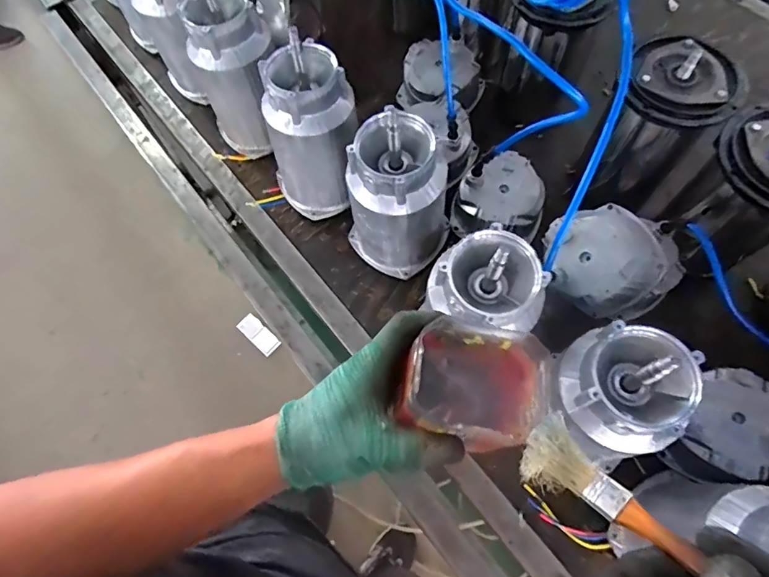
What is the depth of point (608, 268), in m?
0.553
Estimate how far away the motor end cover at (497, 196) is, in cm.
68.5
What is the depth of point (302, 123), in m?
0.602
